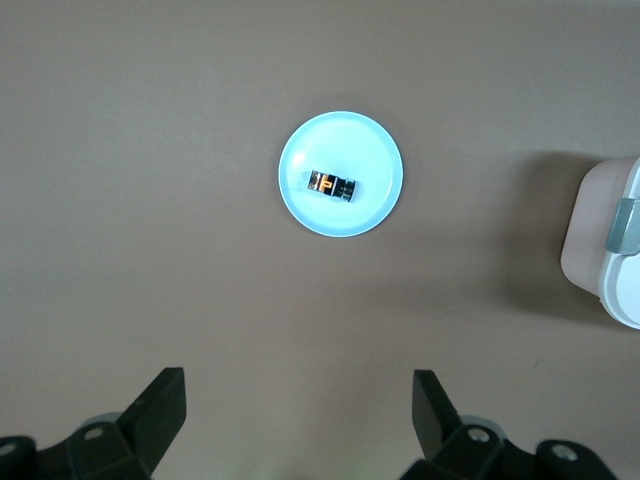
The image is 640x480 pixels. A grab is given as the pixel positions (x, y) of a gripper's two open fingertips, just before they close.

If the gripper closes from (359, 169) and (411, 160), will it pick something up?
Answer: Yes

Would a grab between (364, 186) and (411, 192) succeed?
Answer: Yes

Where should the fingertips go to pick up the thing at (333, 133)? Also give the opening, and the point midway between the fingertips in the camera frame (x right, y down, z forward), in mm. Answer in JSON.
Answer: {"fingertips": [[357, 164], [412, 175]], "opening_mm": 85, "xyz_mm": [94, -113, 590]}

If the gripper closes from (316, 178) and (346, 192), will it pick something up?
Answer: No

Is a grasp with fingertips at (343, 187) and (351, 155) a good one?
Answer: No

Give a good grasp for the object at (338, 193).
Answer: [[327, 201], [336, 169]]

